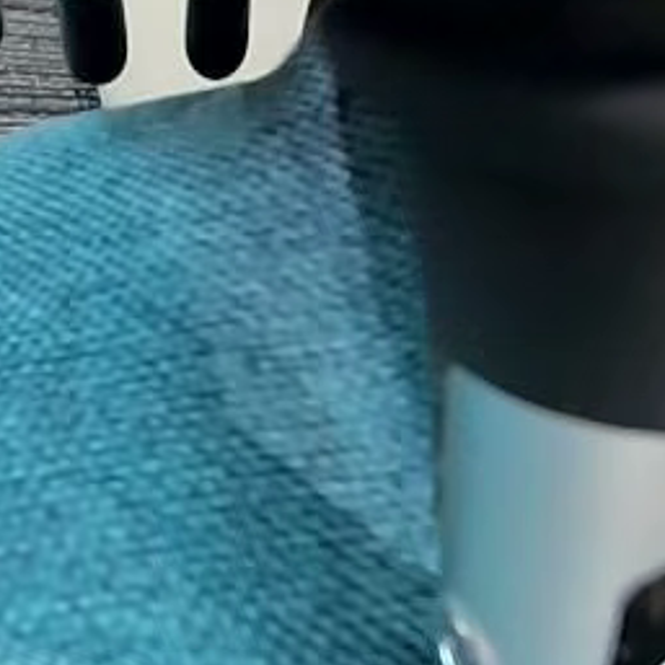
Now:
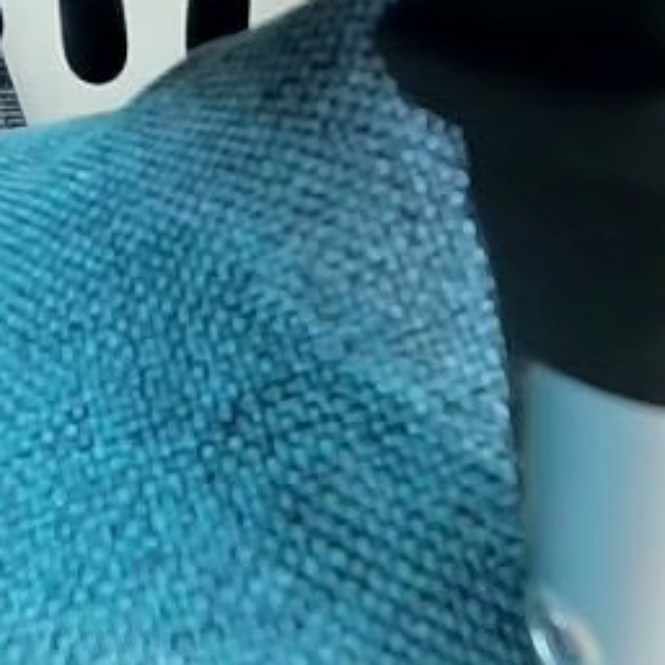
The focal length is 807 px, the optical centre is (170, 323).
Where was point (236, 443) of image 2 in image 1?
moved
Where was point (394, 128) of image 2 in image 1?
out of view
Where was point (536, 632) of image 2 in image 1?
on the gripper
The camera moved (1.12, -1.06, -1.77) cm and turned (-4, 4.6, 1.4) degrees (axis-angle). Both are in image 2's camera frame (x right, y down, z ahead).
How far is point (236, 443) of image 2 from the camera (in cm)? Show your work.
In image 1: it moved, so can't triangulate
Estimated depth: about 9.7 cm
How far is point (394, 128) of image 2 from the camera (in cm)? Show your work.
In image 1: out of view, so can't triangulate
Estimated depth: about 10.1 cm
